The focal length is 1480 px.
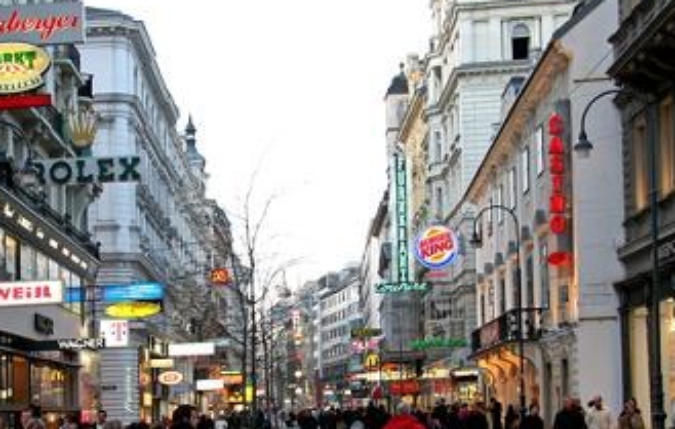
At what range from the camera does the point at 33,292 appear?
102ft

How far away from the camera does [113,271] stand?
2735 inches

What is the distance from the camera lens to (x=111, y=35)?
237ft

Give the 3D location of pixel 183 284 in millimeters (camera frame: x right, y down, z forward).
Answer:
(-7818, 3541, 75037)

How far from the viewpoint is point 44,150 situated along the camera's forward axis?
50773 millimetres

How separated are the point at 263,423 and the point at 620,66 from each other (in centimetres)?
1287

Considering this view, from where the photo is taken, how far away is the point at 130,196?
2802 inches

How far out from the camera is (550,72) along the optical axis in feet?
164

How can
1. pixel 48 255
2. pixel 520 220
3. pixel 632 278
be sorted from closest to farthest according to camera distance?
pixel 632 278, pixel 48 255, pixel 520 220

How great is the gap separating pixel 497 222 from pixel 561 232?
18.5 m

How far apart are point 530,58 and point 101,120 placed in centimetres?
2358

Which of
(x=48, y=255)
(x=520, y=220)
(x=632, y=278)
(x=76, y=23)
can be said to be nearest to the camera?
(x=76, y=23)

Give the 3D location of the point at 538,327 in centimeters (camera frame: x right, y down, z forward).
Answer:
(732, 413, 5469)

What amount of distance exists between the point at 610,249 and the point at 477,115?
3517cm

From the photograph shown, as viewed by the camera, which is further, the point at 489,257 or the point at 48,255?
the point at 489,257

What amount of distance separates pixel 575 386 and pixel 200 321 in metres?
22.6

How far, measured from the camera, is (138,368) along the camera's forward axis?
2718 inches

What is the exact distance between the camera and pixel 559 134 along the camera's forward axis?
47.3 m

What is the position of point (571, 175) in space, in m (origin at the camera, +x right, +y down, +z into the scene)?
(7.31, -1.21, 47.31)

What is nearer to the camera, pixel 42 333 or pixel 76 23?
pixel 76 23

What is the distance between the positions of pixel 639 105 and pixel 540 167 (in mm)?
13016

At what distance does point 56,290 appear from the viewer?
3143cm
